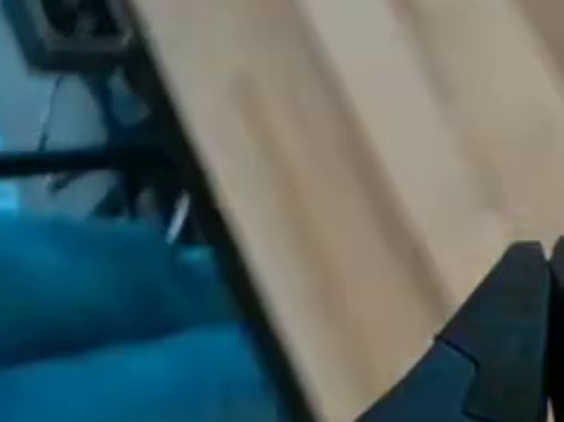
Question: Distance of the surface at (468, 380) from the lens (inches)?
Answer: 2.5 inches

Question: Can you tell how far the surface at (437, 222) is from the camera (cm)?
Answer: 31.3 centimeters

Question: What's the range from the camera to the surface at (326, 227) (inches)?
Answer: 14.0 inches

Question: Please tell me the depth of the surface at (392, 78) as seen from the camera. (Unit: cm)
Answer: 32.0 centimeters

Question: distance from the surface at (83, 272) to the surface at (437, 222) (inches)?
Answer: 24.6 inches

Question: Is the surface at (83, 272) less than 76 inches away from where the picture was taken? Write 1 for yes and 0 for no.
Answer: 1

